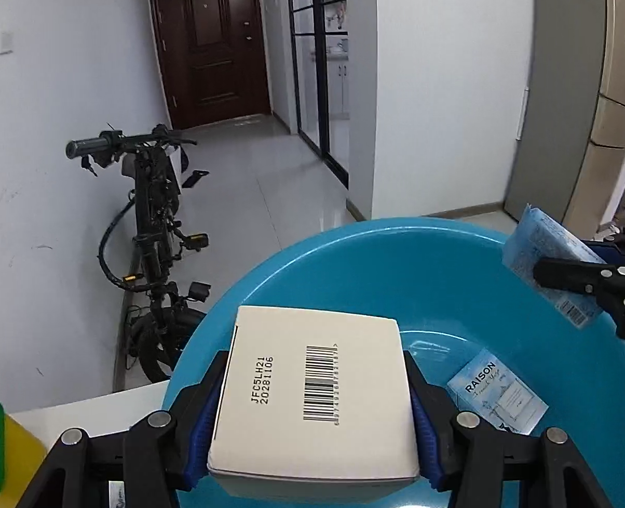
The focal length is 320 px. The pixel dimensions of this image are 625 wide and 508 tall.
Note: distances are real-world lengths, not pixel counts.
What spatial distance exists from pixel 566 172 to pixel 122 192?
2.36 meters

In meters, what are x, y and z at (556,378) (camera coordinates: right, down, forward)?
(0.215, 0.105, 0.203)

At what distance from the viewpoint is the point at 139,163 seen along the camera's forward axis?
670 millimetres

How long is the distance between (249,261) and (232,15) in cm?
297.5

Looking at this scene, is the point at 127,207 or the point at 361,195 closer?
the point at 127,207

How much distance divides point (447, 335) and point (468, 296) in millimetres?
42

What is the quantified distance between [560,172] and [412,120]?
84.8 cm

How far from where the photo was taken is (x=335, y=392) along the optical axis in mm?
85

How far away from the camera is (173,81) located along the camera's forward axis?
2.99m

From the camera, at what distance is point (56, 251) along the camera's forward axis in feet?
2.57

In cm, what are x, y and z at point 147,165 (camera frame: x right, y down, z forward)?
(-40.2, -22.0, 68.6)

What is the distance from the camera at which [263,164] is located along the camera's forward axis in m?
2.44

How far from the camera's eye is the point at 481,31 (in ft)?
3.43

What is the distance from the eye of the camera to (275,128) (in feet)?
10.32

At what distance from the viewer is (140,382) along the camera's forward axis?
1.02 m

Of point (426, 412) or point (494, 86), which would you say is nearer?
point (426, 412)

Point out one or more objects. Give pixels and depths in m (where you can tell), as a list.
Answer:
- white box (314, 391): 0.085 m
- blue basin (444, 256): 0.263 m
- small RAISON packet (498, 393): 0.212 m
- yellow bottle (21, 458)

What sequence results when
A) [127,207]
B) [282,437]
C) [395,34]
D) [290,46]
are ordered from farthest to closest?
[290,46]
[395,34]
[127,207]
[282,437]
